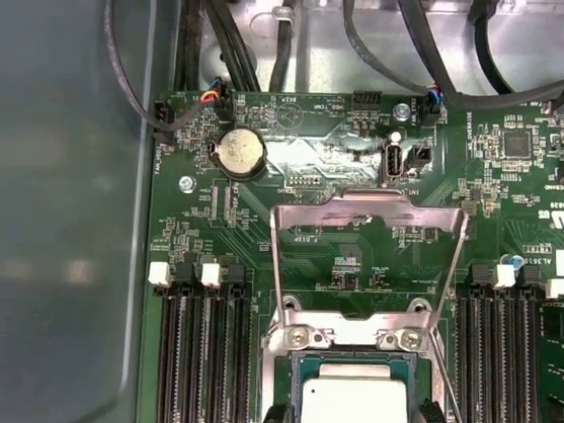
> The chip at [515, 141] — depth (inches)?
7.0
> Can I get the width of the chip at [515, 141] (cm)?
1.2
